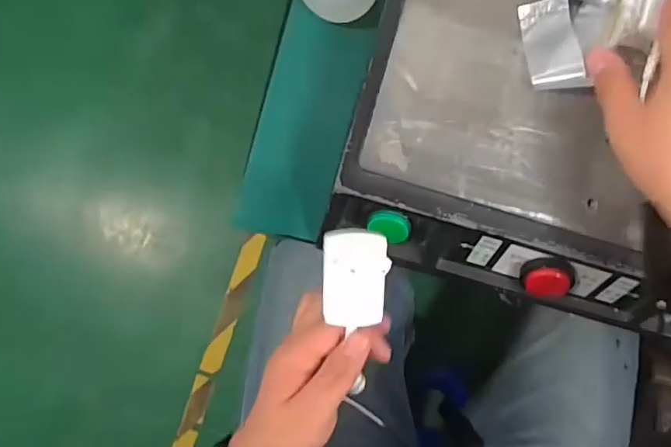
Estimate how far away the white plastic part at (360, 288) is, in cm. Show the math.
Opposite edges: (349, 229), (349, 334)
Actual size ~ 6.9 cm
Size in pixels = 334 - 229 = 105 px
Focal length ~ 510 px
Depth = focal length * actual size / size in pixels = 510 * 6.9 / 105 = 33.5 cm
